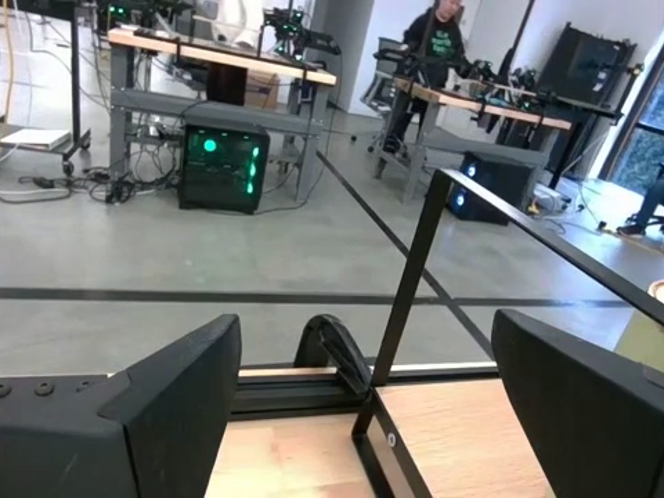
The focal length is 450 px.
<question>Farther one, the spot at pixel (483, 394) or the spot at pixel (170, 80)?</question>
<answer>The spot at pixel (170, 80).</answer>
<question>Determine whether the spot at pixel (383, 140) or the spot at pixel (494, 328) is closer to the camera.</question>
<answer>The spot at pixel (494, 328).</answer>
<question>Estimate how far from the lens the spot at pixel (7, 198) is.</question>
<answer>About 2.12 metres.</answer>
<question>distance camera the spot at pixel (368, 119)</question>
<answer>About 5.31 metres.</answer>
